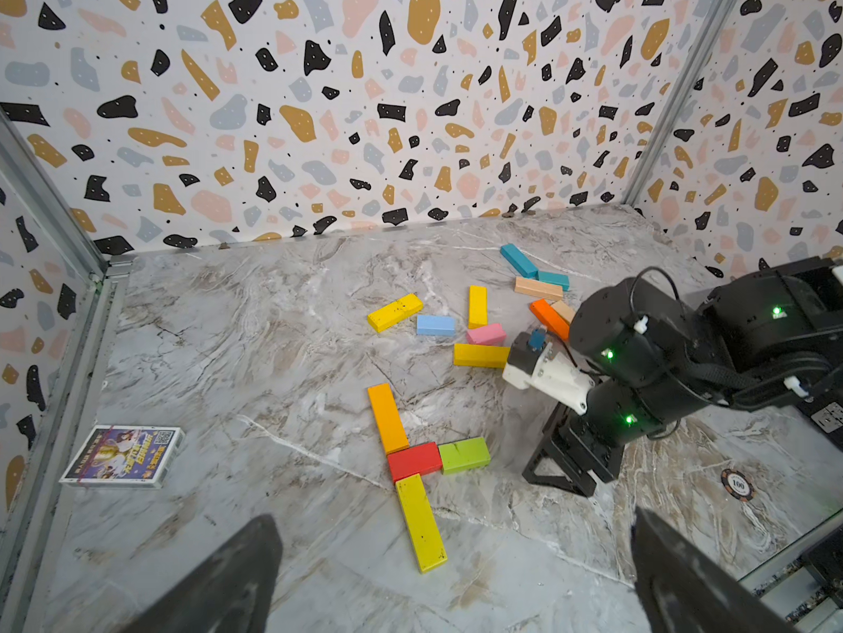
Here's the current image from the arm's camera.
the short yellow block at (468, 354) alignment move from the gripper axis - 1 inch right; 7 inches down
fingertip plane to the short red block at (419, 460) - 10 inches
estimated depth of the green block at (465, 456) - 17 inches
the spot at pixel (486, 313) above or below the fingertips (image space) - above
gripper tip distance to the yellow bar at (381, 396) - 15 inches
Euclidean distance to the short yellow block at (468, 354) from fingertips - 17 inches
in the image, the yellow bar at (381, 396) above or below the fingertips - above
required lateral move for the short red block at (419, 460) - left
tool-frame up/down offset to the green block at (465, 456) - 9 inches down
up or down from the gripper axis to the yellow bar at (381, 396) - down
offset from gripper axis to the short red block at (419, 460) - 2 inches left / 9 inches down
